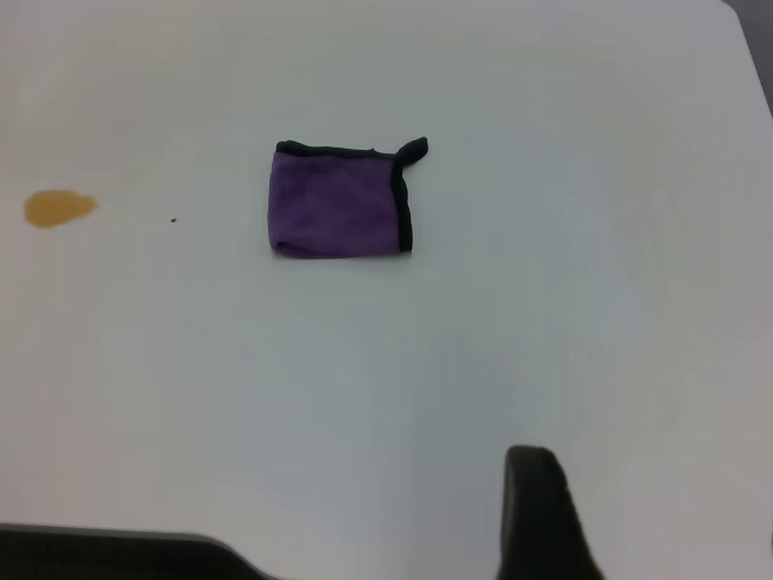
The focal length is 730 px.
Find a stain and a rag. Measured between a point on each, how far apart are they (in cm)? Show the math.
Stain: pixel (57, 209), depth ~ 59.3 cm
Rag: pixel (341, 202), depth ~ 58.9 cm
Offset in the image plane ~ 22.7 cm
Depth offset = 59.3 - 58.9 = 0.4 cm
Total distance = sqrt(offset in the image plane**2 + depth offset**2) = sqrt(22.7**2 + 0.4**2) = 22.7 cm
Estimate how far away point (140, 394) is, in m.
0.509
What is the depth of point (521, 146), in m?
0.645
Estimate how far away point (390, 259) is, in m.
0.576
